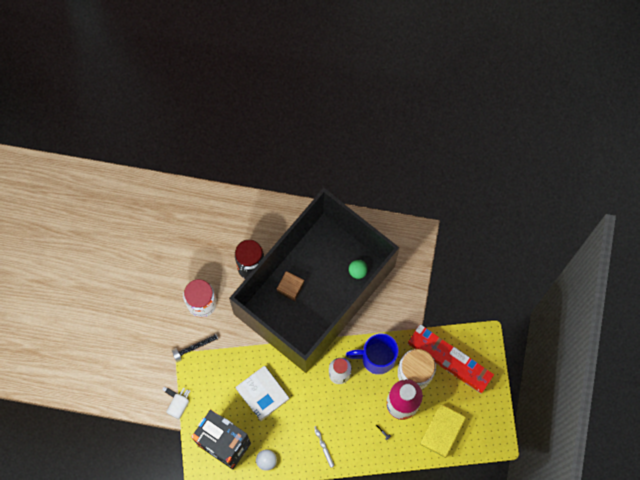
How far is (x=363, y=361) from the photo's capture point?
2906 millimetres

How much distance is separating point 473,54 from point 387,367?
137.0 centimetres

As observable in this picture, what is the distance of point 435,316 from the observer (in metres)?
3.742

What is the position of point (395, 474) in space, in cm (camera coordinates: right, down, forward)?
(19.8, 61.4, 363.6)

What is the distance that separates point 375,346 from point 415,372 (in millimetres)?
140

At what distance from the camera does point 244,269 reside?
9.411 ft

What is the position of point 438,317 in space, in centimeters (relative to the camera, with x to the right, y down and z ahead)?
(31.9, 20.9, 374.1)

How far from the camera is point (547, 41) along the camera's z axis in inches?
155.15

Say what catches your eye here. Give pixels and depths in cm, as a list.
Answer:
- box [221, 439]: 270.9 cm
- jar [417, 367]: 282.7 cm

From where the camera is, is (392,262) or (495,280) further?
(495,280)

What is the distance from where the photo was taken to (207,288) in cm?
286.0

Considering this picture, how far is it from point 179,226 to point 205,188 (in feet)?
0.333

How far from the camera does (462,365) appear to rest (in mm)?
2890

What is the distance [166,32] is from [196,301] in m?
1.317

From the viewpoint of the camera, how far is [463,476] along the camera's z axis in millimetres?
3636

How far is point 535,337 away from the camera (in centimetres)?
355.9

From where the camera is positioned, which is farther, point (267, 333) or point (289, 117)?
point (289, 117)
